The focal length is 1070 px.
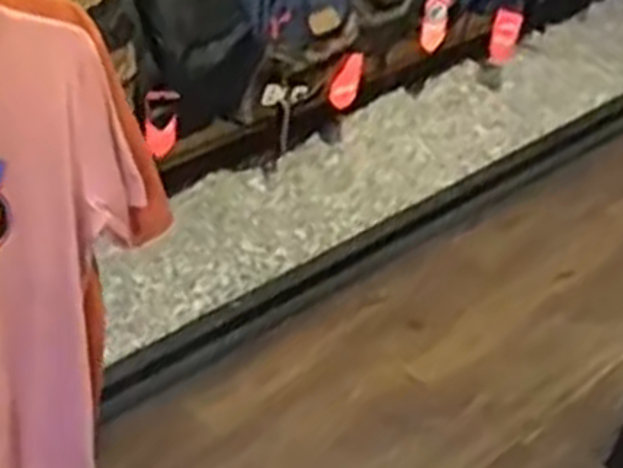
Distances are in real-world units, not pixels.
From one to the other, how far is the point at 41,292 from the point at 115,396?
2.967ft

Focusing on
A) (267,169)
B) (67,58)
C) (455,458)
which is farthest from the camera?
(267,169)

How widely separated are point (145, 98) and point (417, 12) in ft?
2.822

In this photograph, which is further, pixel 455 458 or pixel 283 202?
pixel 283 202

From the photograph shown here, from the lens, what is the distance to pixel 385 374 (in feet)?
7.442

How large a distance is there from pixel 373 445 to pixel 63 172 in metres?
1.151

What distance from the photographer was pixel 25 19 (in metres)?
1.026

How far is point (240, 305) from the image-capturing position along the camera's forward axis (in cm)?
229.5

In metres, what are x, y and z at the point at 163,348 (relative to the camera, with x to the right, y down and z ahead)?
(-0.296, 0.230, 2.145)

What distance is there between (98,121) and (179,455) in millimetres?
1009

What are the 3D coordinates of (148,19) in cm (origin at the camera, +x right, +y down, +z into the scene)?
(-29.9, -39.6, 197.1)

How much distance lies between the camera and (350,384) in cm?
223.2

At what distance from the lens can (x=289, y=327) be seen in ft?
7.578

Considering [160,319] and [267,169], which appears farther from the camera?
[267,169]

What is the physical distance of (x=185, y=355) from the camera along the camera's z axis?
7.070 feet

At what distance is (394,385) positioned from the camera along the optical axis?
2.252m

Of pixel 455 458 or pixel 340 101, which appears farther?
pixel 340 101

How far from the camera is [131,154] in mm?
1206

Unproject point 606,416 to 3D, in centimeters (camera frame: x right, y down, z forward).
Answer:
(55.6, 35.9, 227.4)

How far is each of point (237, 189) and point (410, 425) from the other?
0.716 metres

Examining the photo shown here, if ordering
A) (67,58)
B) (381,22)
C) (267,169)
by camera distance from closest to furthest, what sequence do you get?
(67,58)
(381,22)
(267,169)

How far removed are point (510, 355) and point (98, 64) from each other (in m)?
1.469

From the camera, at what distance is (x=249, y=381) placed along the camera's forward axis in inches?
85.32
